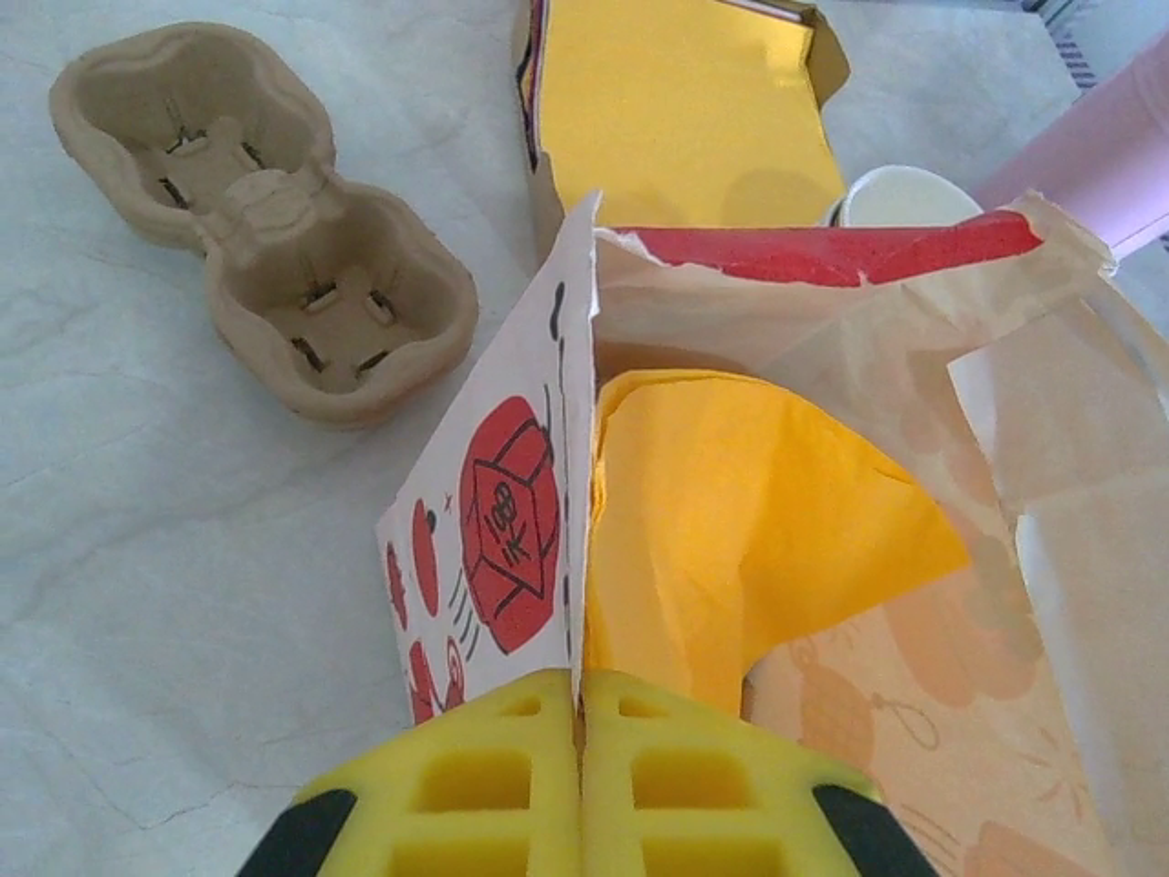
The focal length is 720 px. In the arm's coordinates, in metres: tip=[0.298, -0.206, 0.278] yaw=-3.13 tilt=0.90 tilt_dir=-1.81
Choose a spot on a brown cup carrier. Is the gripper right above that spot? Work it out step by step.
Brown cup carrier: at (338, 300)
Where the gripper would land: (409, 738)
Error right in the picture ~ -0.055 m
Error up in the picture ~ 0.205 m
Picture right, in the arm's axes = (cos(yaw), sin(yaw)) = (cos(-3.13), sin(-3.13)) = (-1.000, -0.012)
Picture up, in the arm's axes = (-sin(yaw), cos(yaw)) = (0.012, -1.000)
Move = error right * picture right + error up * picture up = -0.055 * (-1.000, -0.012) + 0.205 * (0.012, -1.000) = (0.057, -0.204) m
Target = tip + move = (0.298, -0.206) + (0.057, -0.204) = (0.355, -0.410) m
Distance to move = sqrt(0.057**2 + (-0.204)**2) = 0.212 m
Lined up (within 0.02 m)? 0.212 >= 0.02, so no
